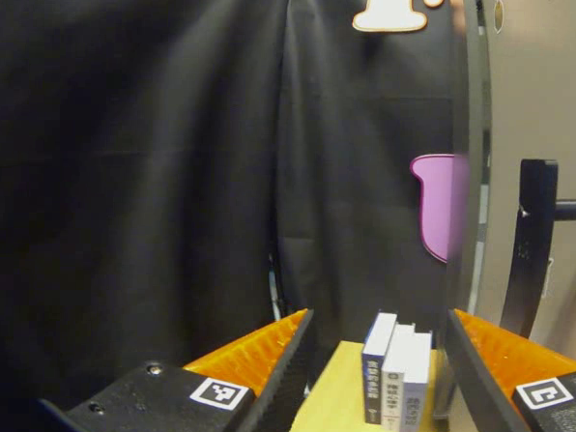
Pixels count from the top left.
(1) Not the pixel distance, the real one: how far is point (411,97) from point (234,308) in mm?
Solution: ~638 mm
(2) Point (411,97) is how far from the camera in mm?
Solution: Maybe 583 mm.
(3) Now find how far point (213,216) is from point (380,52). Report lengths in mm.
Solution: ~534 mm
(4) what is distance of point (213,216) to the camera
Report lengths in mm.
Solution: Somewhere near 561 mm.
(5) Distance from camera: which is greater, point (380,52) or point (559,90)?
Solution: Looks like point (380,52).
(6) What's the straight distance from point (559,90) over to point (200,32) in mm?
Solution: Looks like 537 mm.
